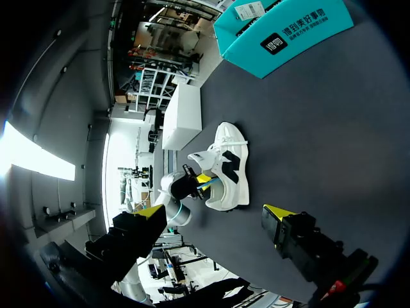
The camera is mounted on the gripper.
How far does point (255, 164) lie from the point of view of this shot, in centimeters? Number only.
37.9
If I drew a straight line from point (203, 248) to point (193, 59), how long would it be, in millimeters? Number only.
4035
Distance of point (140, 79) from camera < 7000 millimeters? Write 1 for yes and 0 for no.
1
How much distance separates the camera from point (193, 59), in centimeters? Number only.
299.6
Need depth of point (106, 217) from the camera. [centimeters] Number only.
323.5
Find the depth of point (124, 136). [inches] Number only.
159.7
